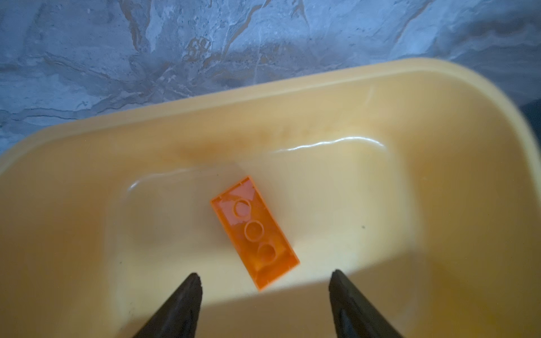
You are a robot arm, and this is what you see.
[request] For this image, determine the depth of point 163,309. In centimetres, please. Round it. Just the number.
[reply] 7
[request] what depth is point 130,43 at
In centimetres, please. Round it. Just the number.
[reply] 15
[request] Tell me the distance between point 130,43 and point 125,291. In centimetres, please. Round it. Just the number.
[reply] 18
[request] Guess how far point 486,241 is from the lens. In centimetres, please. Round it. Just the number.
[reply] 10
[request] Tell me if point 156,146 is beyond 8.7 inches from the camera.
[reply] no
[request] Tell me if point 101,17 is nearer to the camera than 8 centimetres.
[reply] no
